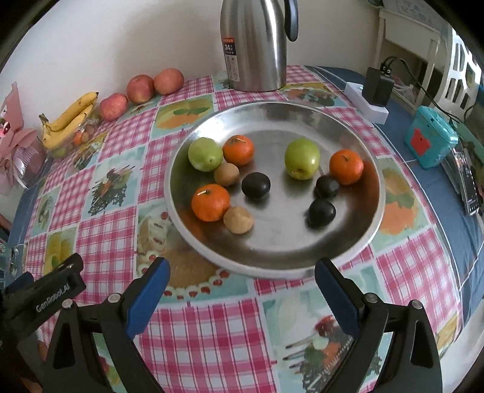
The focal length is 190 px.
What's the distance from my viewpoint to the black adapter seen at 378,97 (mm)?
211 mm
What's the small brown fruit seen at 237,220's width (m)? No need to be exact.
0.03 m
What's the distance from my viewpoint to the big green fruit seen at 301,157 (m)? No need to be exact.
0.17 m
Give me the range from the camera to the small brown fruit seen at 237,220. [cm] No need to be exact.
16 cm
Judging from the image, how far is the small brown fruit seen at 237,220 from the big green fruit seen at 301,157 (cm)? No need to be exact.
9 cm
